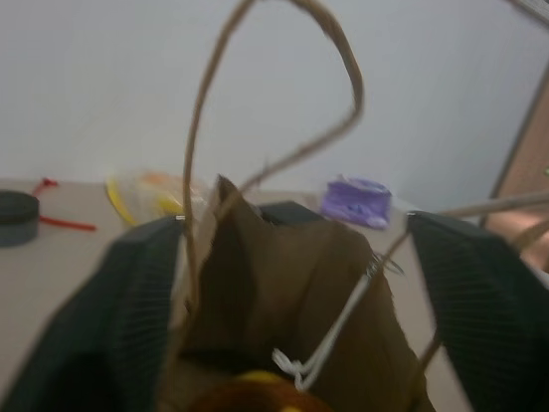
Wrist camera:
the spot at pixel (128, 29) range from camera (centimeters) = 50.1
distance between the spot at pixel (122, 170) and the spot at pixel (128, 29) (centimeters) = 19.3
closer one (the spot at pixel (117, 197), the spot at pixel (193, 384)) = spot at pixel (193, 384)
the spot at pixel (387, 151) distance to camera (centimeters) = 84.8
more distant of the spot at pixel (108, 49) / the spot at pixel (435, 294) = spot at pixel (108, 49)
